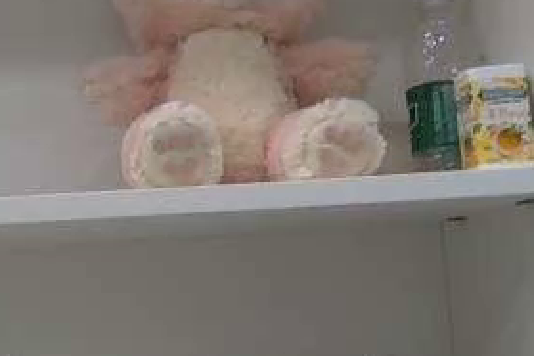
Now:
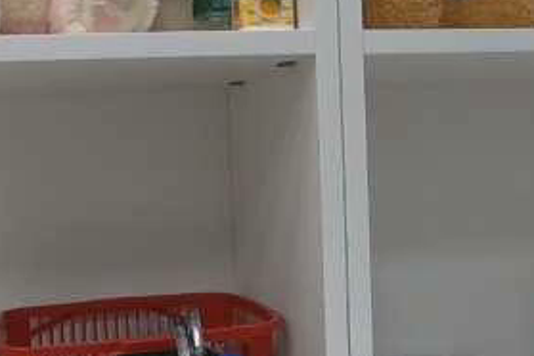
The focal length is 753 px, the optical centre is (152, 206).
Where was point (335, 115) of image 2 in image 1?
out of view
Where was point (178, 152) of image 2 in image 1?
[392, 293]
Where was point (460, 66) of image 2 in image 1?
out of view
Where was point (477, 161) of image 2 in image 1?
out of view
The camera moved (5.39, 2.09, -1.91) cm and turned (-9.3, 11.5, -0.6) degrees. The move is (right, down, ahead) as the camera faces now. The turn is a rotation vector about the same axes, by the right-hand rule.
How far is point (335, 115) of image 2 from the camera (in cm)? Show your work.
In image 1: out of view, so can't triangulate
Depth ≈ 55.6 cm
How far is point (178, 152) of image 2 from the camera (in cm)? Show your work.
In image 1: (392, 293)
Lens distortion: small
Corrected for the turn = (392, 293) rotated by (9.3, -11.5, 0.6) degrees = (232, 171)
Parallax in x = 232 - 178 = 54 px
Pixels from centre = 232 - 152 = 80 px
Depth = (focal length * move right - pixels from centre * move ahead) / parallax = (753 * 5.39 - 80 * (-1.91)) / 54 = (4058.67 - (-152.8)) / 54 = 4211.47 / 54 = 78.0 cm
